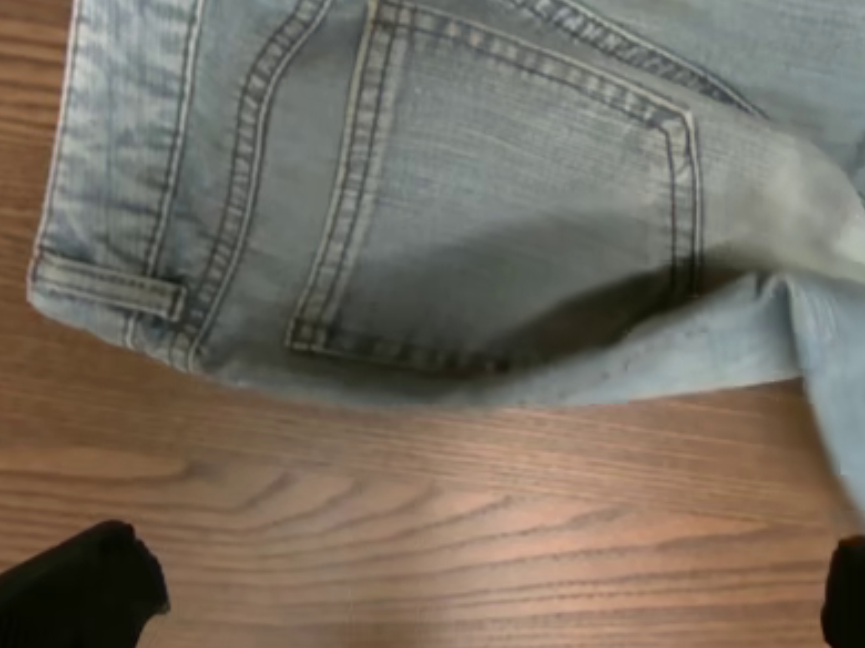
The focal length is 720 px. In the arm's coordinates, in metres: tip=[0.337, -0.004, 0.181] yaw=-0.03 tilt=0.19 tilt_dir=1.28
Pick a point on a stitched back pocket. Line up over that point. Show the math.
Stitched back pocket: at (486, 198)
Spot straight below the gripper: (462, 262)
Error right in the image: about 0.009 m
Error up in the image: about 0.025 m
Image right, in the arm's axes = (cos(yaw), sin(yaw)) = (cos(-0.03), sin(-0.03)) = (1.000, -0.030)
Image up, in the arm's axes = (-sin(yaw), cos(yaw)) = (0.030, 1.000)
Move = error right * image right + error up * image up = 0.009 * (1.000, -0.030) + 0.025 * (0.030, 1.000) = (0.010, 0.025) m
New position = tip + move = (0.337, -0.004) + (0.010, 0.025) = (0.347, 0.021) m
Length of the move = sqrt(0.010^2 + 0.025^2) = 0.027 m
Lined up before moving (within 0.02 m)? 0.027 >= 0.02, so no
